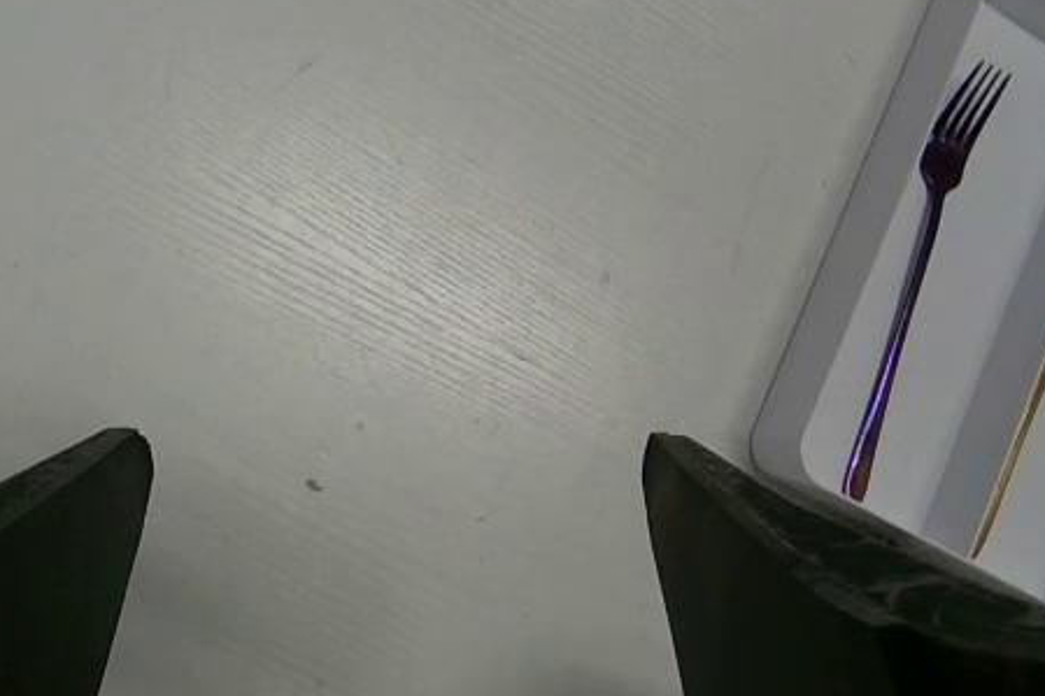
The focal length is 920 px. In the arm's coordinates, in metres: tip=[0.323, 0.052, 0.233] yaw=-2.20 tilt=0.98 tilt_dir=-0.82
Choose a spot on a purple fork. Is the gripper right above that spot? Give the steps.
Purple fork: pixel (957, 131)
Where the gripper would land: (264, 428)
Gap right in the picture ≈ 0.325 m
Gap up in the picture ≈ 0.141 m
Picture right, in the arm's axes = (cos(yaw), sin(yaw)) = (cos(-2.20), sin(-2.20)) = (-0.589, -0.808)
Picture up, in the arm's axes = (-sin(yaw), cos(yaw)) = (0.808, -0.589)
Move = gap right × picture right + gap up × picture up = 0.325 × (-0.589, -0.808) + 0.141 × (0.808, -0.589) = (-0.077, -0.346) m
Target = tip + move = (0.323, 0.052) + (-0.077, -0.346) = (0.246, -0.294) m
Distance to move = √((-0.077)² + (-0.346)²) = 0.354 m
Lined up (within 0.02 m)? 0.354 ≥ 0.02, so no
